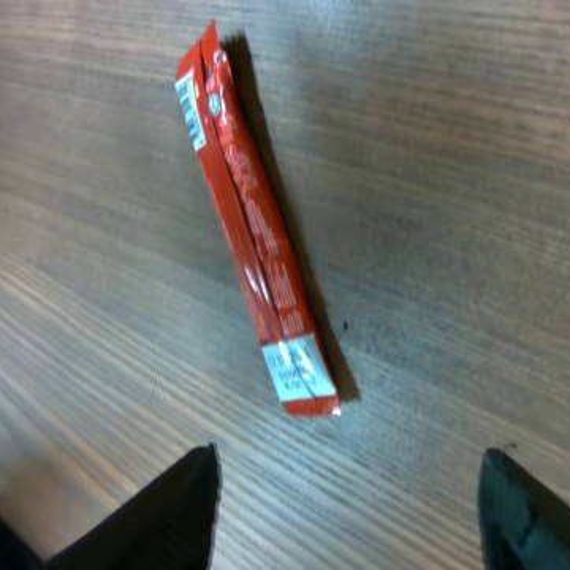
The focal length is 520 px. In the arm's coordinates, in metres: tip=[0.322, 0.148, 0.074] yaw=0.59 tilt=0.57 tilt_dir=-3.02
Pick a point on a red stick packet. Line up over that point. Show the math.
Red stick packet: at (206, 94)
Spot straight below the gripper: (481, 348)
Error right in the picture: about -0.110 m
Error up in the picture: about 0.088 m
Picture right, in the arm's axes = (cos(yaw), sin(yaw)) = (cos(0.59), sin(0.59)) = (0.831, 0.556)
Picture up, in the arm's axes = (-sin(yaw), cos(yaw)) = (-0.556, 0.831)
Move = error right * picture right + error up * picture up = -0.110 * (0.831, 0.556) + 0.088 * (-0.556, 0.831) = (-0.140, 0.012) m
New position = tip + move = (0.322, 0.148) + (-0.140, 0.012) = (0.182, 0.160) m
Length of the move = sqrt((-0.140)^2 + 0.012^2) = 0.141 m
Lined up before moving (within 0.02 m)? 0.141 >= 0.02, so no
